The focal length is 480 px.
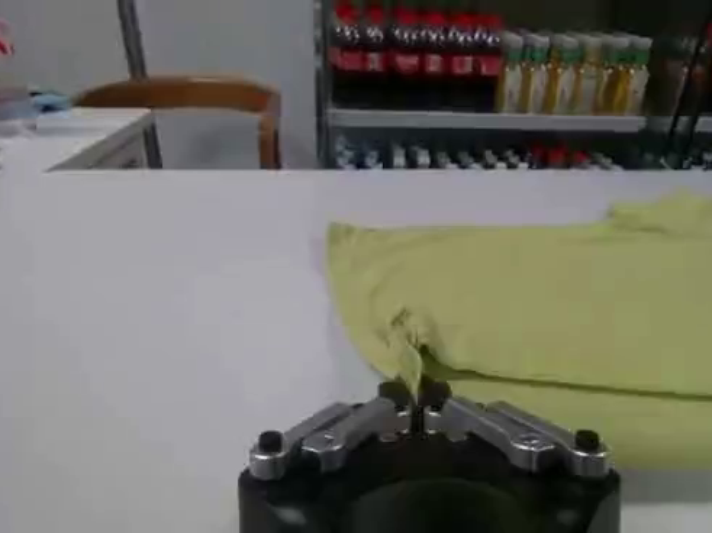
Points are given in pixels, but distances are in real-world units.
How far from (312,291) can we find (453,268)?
108mm

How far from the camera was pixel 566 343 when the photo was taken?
283 millimetres

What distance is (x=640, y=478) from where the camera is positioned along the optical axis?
0.200 metres

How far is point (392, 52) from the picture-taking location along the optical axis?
1215mm

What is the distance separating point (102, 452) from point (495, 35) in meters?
1.288

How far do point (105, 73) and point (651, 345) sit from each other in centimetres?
193.3

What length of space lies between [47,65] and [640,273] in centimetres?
199.6

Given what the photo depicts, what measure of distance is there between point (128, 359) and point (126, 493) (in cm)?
9.2

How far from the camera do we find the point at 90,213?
0.463 m

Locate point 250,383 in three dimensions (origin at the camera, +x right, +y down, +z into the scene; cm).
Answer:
(-5.6, 6.2, 25.7)

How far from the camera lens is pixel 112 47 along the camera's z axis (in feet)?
5.546

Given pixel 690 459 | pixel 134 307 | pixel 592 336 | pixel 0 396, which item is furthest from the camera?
pixel 134 307

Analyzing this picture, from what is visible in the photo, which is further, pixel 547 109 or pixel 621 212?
pixel 547 109

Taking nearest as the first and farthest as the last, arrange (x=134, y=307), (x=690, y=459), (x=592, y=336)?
(x=690, y=459) → (x=592, y=336) → (x=134, y=307)

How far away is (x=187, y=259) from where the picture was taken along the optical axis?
38.1cm

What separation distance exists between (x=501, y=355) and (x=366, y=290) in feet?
0.345

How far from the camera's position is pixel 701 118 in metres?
1.279

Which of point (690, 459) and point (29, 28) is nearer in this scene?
point (690, 459)

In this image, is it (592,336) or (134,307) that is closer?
(592,336)

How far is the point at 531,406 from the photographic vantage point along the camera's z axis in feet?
0.779

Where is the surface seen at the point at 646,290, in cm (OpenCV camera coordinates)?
(21.4, 1.8, 33.8)

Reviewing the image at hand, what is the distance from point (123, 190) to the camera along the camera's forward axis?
51.9cm

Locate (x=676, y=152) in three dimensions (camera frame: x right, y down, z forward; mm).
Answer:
(885, -314, 1263)
